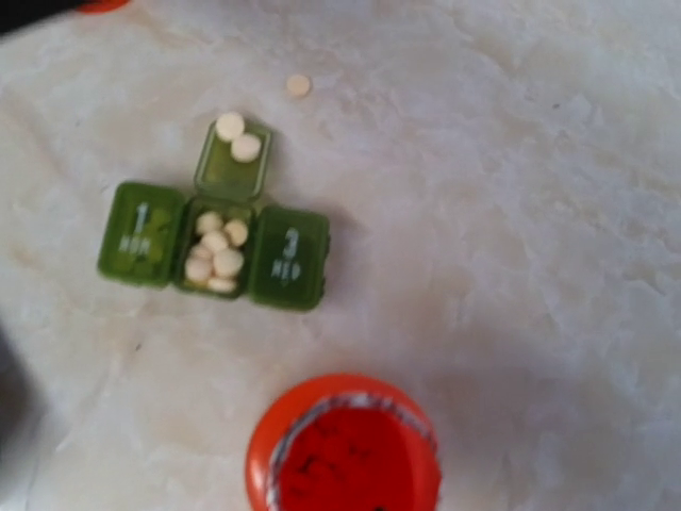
Query: Okay, pixel (31,379) versus pixel (135,125): which one's closer to the camera?
Result: Pixel (31,379)
Query: What's the range from the camera to pixel (669,309) in mm?
Result: ~258 millimetres
Query: So how far away from us is pixel (241,139) in this picture in mm?
Result: ~232 millimetres
Query: Where along the depth axis is pixel (241,129), counting from the camera in mm?
Result: ~234 millimetres
Query: Give me the direct distance from pixel (159,146) to pixel (252,319). (Unit: mm)
Result: ~92 millimetres
Query: Give me the depth of pixel (252,319). (Unit: mm)
Result: ~228 millimetres
Query: At what distance from the camera does pixel (159,146) appear in mm?
Result: ~242 millimetres
